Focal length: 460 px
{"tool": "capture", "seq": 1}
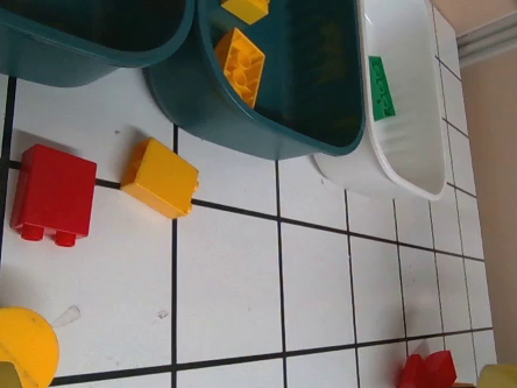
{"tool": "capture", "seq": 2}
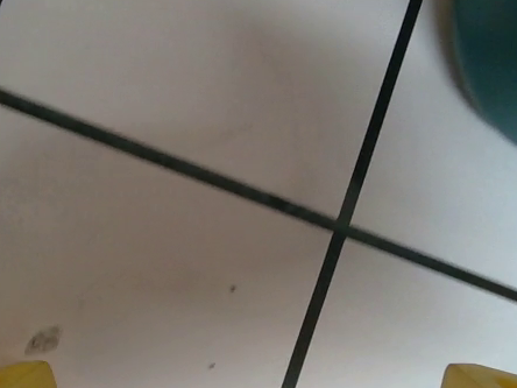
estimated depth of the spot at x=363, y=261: 5 inches
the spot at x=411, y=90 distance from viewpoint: 5 inches
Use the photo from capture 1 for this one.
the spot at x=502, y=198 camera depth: 30 inches
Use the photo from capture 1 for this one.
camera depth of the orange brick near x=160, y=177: 10 inches
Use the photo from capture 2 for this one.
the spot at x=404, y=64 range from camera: 5 inches
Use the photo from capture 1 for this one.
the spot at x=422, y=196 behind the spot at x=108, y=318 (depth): 7 inches
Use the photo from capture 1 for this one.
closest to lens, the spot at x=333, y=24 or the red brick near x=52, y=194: the red brick near x=52, y=194
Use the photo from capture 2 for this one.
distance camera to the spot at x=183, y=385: 4 inches
